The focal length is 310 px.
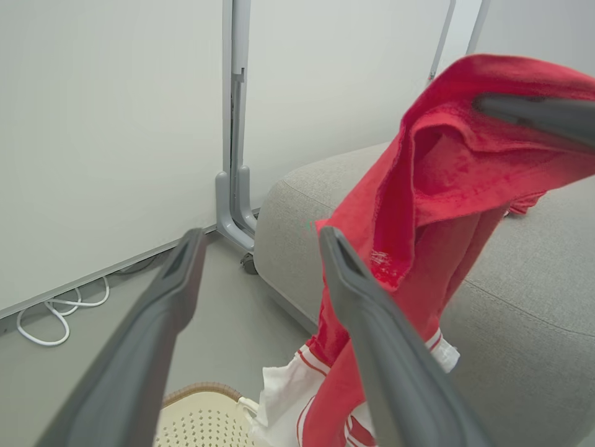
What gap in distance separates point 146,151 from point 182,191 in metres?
0.143

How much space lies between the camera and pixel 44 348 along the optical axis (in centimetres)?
56.6

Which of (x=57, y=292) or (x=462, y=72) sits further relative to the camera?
(x=57, y=292)

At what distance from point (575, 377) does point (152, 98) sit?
0.765m

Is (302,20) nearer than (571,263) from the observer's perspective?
No

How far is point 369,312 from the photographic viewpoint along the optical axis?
70 mm

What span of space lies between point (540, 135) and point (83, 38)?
24.73 inches

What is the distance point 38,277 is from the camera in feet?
1.856

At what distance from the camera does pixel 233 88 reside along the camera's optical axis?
0.725m

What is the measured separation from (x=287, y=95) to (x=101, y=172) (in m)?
0.535

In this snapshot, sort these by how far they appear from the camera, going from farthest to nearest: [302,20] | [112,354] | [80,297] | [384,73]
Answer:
1. [384,73]
2. [302,20]
3. [80,297]
4. [112,354]

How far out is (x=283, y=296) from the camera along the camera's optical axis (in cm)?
61.9

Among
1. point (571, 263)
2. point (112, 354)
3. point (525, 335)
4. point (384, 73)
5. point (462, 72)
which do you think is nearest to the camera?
point (112, 354)

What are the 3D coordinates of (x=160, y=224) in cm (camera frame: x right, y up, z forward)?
(-34.4, -0.3, 73.5)

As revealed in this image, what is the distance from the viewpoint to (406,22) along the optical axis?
1075mm

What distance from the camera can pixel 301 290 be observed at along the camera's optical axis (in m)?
0.567

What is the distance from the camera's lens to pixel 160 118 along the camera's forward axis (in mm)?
618

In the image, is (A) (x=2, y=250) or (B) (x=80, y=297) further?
(B) (x=80, y=297)

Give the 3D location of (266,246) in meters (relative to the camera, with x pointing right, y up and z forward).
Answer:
(-0.064, -0.048, 0.618)

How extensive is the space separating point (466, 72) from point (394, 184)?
0.203 ft

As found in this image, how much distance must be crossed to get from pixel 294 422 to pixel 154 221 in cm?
56.7

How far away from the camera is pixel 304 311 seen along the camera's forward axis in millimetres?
580

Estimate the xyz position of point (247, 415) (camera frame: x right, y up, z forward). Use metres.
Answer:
(-0.065, -0.251, 0.392)
